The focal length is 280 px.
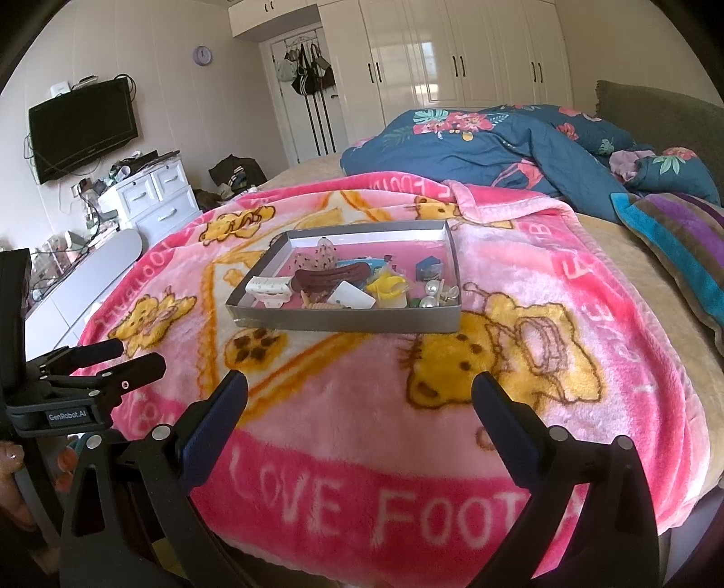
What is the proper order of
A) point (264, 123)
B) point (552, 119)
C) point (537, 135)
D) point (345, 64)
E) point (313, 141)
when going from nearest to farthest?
point (537, 135) → point (552, 119) → point (345, 64) → point (264, 123) → point (313, 141)

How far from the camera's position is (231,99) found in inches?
80.59

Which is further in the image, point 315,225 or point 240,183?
point 240,183

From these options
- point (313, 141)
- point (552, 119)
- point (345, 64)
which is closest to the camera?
point (552, 119)

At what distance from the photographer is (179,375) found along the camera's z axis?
297 mm

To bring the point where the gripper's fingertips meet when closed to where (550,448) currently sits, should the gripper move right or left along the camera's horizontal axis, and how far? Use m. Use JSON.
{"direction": "right", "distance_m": 0.053}

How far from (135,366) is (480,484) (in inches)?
9.97

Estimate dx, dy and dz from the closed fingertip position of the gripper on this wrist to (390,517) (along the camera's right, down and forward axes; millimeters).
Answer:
(22, 126, 27)

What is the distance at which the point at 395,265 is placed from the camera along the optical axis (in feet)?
1.367

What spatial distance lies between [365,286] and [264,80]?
359.6 centimetres

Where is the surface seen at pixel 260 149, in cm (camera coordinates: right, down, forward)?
(-112.4, -167.5, 267.9)

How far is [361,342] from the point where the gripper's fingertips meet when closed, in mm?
181

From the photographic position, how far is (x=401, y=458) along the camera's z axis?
0.629ft

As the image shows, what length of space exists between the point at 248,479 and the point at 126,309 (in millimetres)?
533

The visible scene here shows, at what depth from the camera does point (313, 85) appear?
2551 millimetres

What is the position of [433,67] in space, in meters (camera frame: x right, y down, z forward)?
(0.680, -2.118, 1.834)

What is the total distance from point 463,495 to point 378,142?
0.838m

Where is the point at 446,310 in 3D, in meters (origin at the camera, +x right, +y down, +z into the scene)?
(0.091, 0.013, 0.281)

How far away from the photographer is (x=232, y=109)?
2107mm

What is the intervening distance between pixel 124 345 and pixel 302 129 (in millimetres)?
3438

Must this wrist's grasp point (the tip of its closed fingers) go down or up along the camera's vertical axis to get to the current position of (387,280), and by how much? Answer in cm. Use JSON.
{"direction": "up", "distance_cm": 5.7}

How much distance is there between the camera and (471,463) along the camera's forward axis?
175 mm

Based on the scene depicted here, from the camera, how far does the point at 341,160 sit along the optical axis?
99.7cm

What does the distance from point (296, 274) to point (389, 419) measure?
0.765ft

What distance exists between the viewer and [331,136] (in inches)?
118.37

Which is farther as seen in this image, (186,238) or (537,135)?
(186,238)
